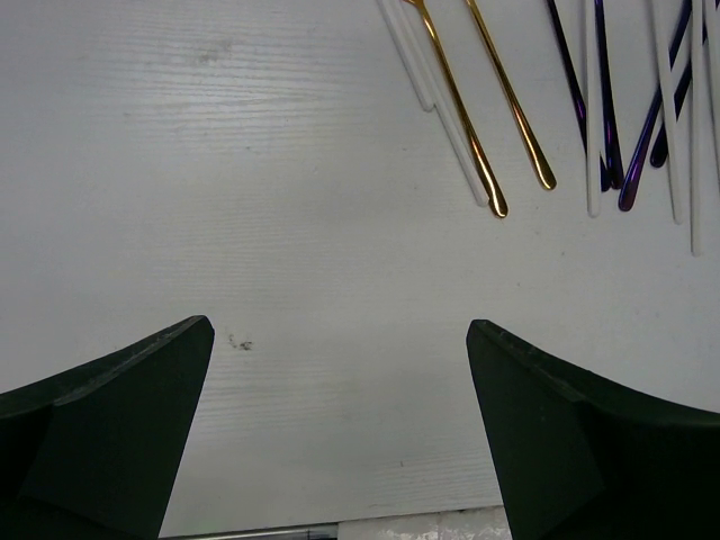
Does the gold handles at pixel (x=484, y=169) sit beyond the 50cm mark from the camera? (Y/N)
Answer: N
the depth at the spot at pixel (x=284, y=208)? Tell me briefly.
Answer: Roughly 28.8cm from the viewpoint.
The gold handles at pixel (x=484, y=169) from the spot at pixel (x=239, y=318), distance? Tell me briefly.
Answer: Around 19.4cm, point to point.
What's the camera's distance to the spot at pixel (x=270, y=28)? Tell me briefly.
Answer: Approximately 27.3cm.
Check: the spot at pixel (x=548, y=258) nearer than 40cm to camera? (Y/N)
Answer: Y
I'd like the distance from the camera to the spot at pixel (x=239, y=318). Tell me briefly.
Answer: 29.4cm from the camera.
which is nearer, the spot at pixel (x=487, y=506) or the spot at pixel (x=259, y=96)
Tell me briefly.
Answer: The spot at pixel (x=259, y=96) is closest.
Can you measure the spot at pixel (x=284, y=208) to the spot at pixel (x=41, y=266)? Tell me briefly.
Answer: I'd say 15.8cm.
